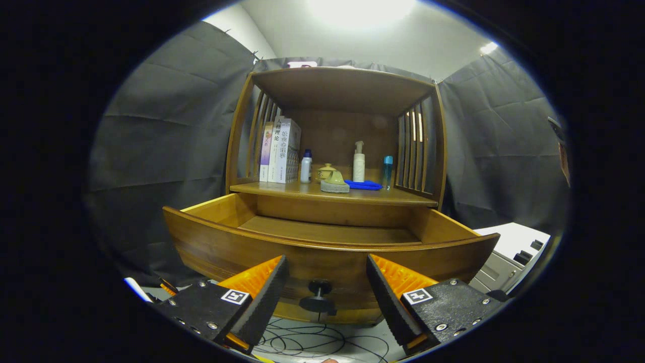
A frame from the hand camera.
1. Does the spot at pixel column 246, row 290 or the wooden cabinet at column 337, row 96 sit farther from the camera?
The wooden cabinet at column 337, row 96
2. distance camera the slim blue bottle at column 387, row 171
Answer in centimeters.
59.5 cm
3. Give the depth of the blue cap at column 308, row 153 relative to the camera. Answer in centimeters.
58.3 cm
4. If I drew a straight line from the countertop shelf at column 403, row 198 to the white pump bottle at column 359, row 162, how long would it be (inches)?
10.6 in
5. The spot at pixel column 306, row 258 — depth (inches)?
5.7 in
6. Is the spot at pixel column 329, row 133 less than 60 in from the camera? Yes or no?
Yes
